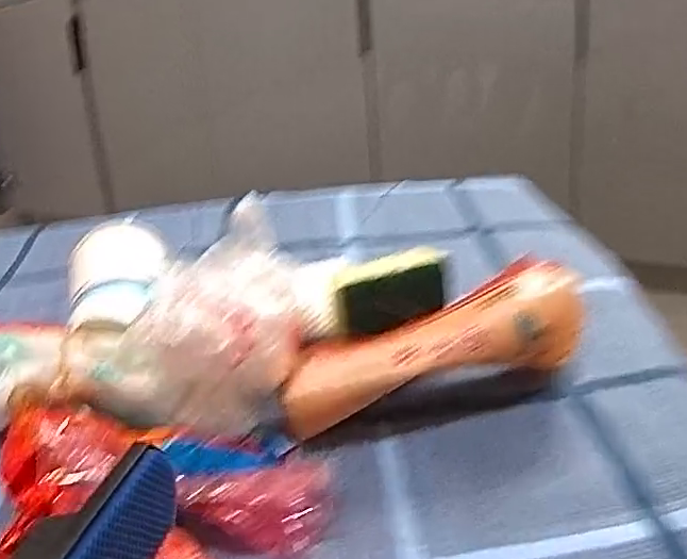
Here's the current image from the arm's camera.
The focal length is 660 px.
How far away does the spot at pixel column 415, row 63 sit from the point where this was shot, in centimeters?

Around 126.1 centimeters

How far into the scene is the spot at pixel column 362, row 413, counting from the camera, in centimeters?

Around 34.7 centimeters

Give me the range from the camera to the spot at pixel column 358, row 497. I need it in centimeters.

Around 29.3 centimeters

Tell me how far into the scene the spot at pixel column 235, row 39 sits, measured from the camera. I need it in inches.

Around 54.7 inches

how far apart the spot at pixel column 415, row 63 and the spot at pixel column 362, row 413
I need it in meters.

Around 1.051 meters

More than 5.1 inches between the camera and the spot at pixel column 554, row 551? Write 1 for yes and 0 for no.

1

